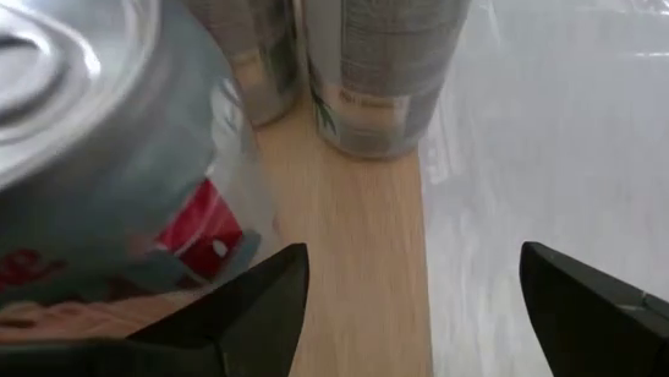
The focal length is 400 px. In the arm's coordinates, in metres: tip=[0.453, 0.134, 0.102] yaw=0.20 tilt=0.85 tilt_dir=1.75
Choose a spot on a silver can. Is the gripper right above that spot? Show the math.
Silver can: at (241, 9)
Where the gripper would land: (397, 315)
Error right in the picture ≈ -0.055 m
Error up in the picture ≈ 0.080 m
Picture right, in the arm's axes = (cos(yaw), sin(yaw)) = (cos(0.20), sin(0.20)) = (0.980, 0.199)
Picture up, in the arm's axes = (-sin(yaw), cos(yaw)) = (-0.199, 0.980)
Move = error right * picture right + error up * picture up = -0.055 * (0.980, 0.199) + 0.080 * (-0.199, 0.980) = (-0.070, 0.067) m
Target = tip + move = (0.453, 0.134) + (-0.070, 0.067) = (0.383, 0.201) m
Distance to move = sqrt((-0.070)^2 + 0.067^2) = 0.097 m
Lined up (within 0.02 m)? 0.097 >= 0.02, so no
